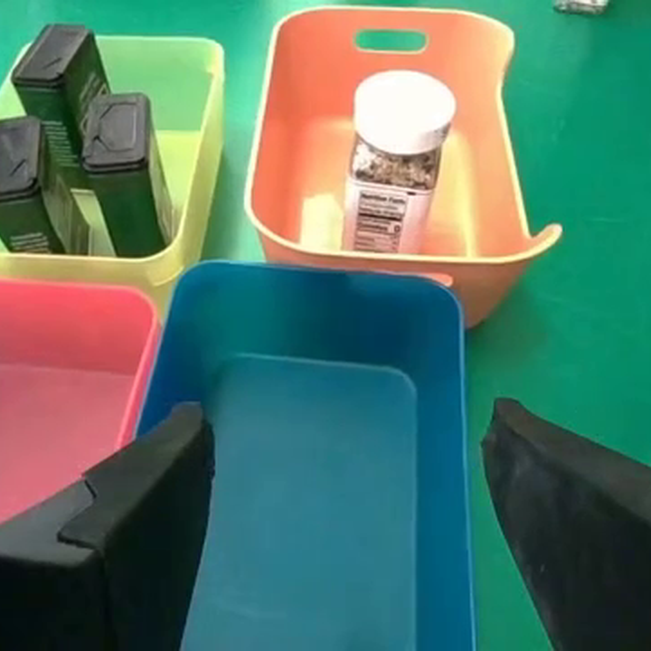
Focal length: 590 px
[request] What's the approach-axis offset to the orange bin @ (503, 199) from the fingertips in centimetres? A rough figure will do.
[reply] Around 23 cm forward.
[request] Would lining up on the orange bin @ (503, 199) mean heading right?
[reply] Yes.
